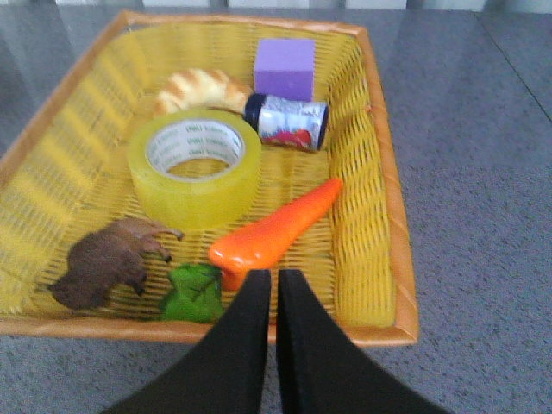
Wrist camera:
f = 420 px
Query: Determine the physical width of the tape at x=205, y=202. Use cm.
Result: About 10.2 cm
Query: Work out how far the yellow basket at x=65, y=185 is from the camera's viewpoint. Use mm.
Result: About 353 mm
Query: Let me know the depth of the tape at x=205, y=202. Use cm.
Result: About 32.9 cm
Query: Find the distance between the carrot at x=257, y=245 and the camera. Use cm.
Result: About 30.4 cm
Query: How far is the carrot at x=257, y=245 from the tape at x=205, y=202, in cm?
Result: About 5.7 cm
